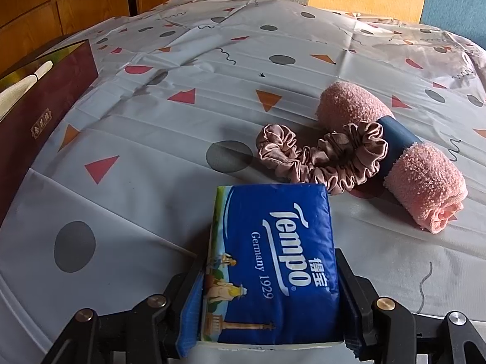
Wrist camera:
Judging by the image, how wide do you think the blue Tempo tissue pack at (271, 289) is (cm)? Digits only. 5
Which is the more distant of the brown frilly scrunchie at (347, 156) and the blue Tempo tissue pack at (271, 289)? brown frilly scrunchie
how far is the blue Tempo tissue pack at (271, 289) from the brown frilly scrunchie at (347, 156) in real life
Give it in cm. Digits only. 9
